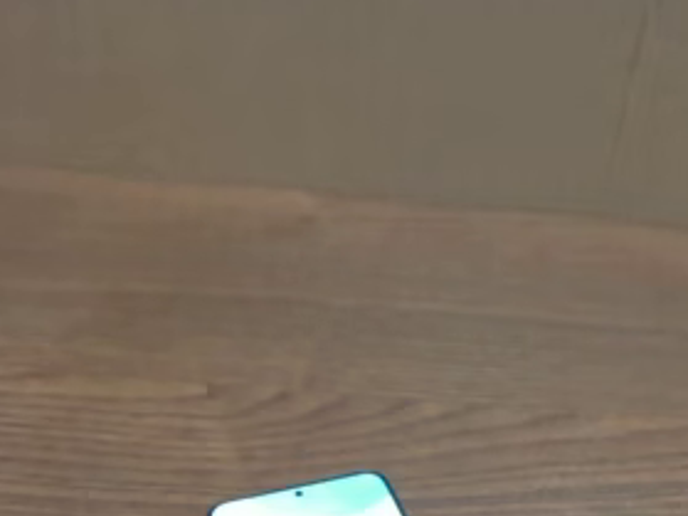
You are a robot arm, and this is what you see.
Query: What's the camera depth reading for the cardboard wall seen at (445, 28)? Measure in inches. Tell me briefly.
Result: It's roughly 22.4 inches from the lens.
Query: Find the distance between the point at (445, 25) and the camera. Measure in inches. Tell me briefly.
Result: I'd estimate 22.4 inches.
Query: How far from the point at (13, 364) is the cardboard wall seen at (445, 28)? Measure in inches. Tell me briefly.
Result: It comes to 13.9 inches.
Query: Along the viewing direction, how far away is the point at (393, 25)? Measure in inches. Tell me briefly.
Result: Its depth is about 22.5 inches.
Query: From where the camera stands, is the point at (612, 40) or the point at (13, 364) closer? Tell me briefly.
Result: It looks like the point at (13, 364) is nearer.
